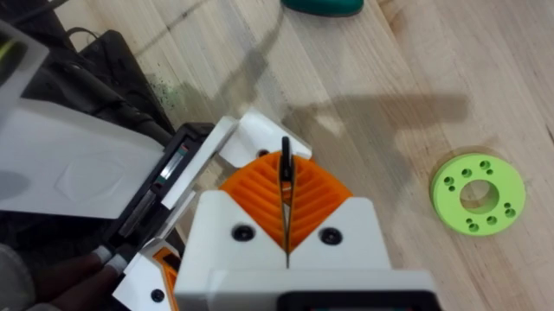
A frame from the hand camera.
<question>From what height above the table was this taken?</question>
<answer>374 mm</answer>
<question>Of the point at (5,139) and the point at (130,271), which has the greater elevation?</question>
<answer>the point at (5,139)</answer>
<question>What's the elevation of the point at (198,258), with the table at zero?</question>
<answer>301 mm</answer>
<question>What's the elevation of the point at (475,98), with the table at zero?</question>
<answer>0 mm</answer>
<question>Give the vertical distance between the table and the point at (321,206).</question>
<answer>268 mm</answer>
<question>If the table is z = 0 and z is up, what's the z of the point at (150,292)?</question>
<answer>189 mm</answer>
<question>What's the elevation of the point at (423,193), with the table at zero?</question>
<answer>0 mm</answer>
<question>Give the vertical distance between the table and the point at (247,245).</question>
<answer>294 mm</answer>
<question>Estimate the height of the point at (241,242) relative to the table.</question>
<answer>293 mm</answer>
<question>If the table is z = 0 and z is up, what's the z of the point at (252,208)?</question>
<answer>276 mm</answer>
